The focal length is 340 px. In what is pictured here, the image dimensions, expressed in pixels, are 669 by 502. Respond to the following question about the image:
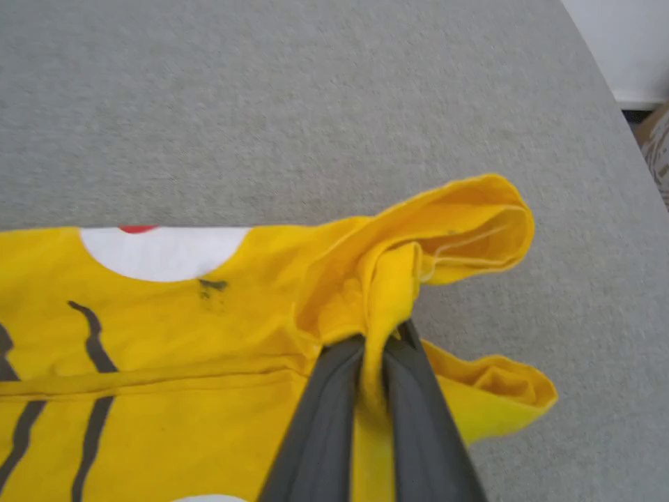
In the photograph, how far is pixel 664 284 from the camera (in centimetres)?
20.8

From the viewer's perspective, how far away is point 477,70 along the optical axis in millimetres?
250

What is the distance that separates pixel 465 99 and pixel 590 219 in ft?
0.393

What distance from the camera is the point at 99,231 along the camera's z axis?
0.584ft

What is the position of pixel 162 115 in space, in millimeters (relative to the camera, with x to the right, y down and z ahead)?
(-101, -80, 212)

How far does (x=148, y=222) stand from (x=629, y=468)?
29.8 cm

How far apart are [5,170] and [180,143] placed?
0.090 m

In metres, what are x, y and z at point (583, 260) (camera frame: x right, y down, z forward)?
(0.158, 0.006, 0.203)

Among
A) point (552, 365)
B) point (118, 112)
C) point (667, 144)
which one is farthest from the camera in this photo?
point (667, 144)

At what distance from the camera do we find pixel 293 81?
22.9 centimetres

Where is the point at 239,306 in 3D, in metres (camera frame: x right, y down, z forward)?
(-0.044, 0.026, 0.168)

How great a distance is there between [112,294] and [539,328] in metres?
0.220

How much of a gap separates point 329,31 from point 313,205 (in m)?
0.147

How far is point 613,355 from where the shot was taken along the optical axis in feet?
0.615

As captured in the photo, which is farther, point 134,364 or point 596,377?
point 596,377

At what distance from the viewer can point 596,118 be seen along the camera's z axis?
251mm

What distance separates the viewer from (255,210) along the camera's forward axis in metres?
0.194

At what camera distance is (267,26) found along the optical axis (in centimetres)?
24.9

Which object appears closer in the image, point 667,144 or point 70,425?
point 70,425

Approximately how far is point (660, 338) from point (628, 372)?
0.121ft

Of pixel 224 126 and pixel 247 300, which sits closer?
pixel 247 300

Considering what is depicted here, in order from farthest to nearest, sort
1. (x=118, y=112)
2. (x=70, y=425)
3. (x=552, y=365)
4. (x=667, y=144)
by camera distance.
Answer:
(x=667, y=144) > (x=118, y=112) > (x=552, y=365) > (x=70, y=425)

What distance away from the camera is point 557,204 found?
21.4 centimetres
